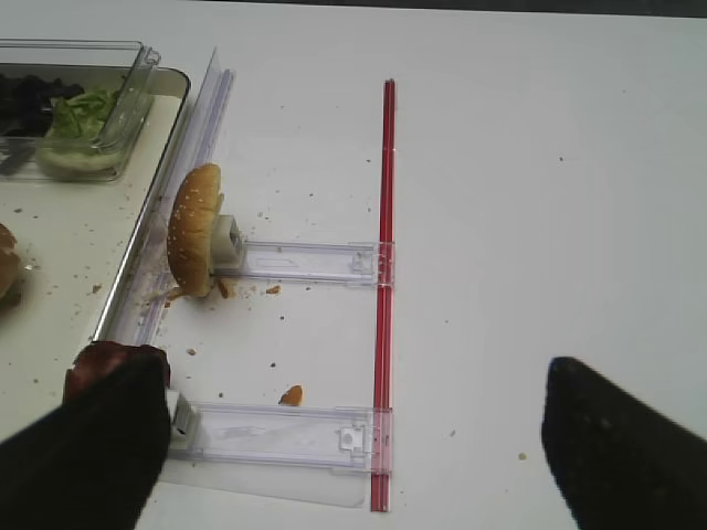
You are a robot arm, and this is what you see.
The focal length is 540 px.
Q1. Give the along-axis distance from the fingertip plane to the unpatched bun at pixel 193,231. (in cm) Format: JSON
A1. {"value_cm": 21.9}

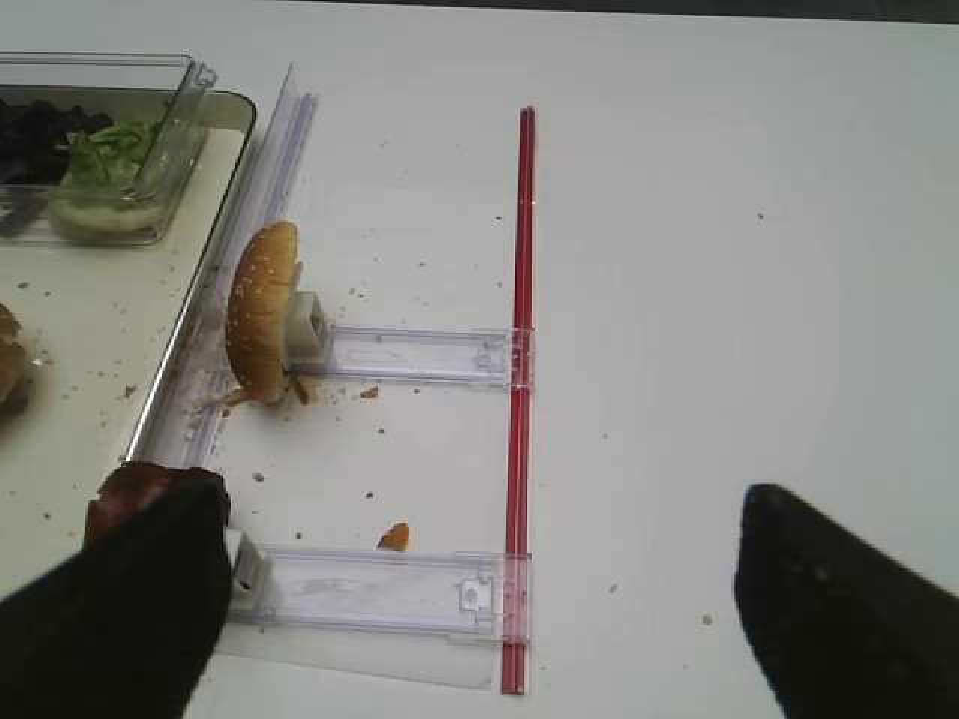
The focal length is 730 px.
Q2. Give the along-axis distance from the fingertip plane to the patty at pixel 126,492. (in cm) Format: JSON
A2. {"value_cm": 15.3}

